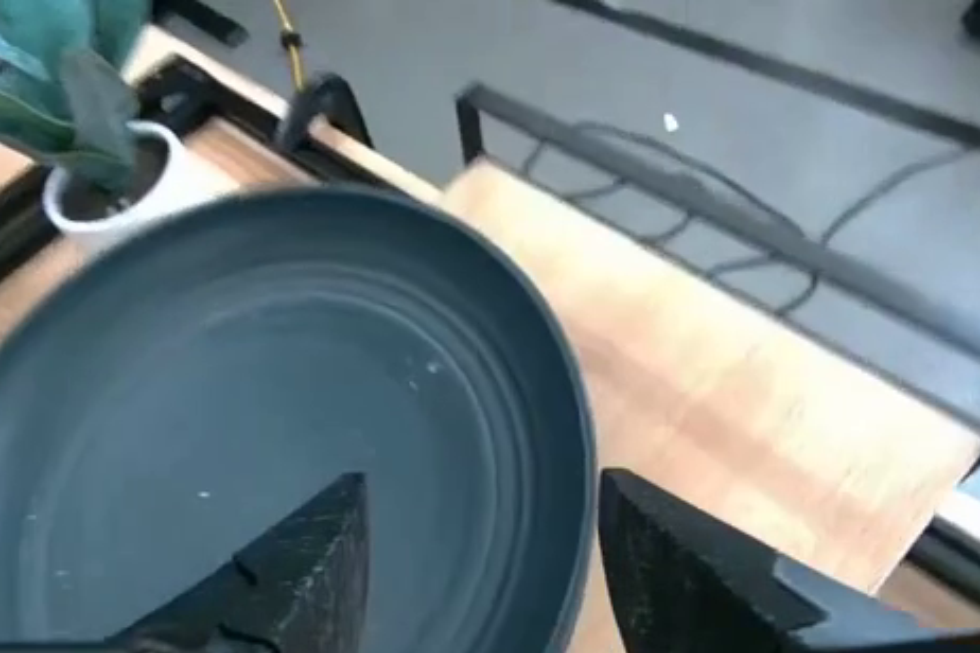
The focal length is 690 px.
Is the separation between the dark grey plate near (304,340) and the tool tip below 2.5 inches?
no

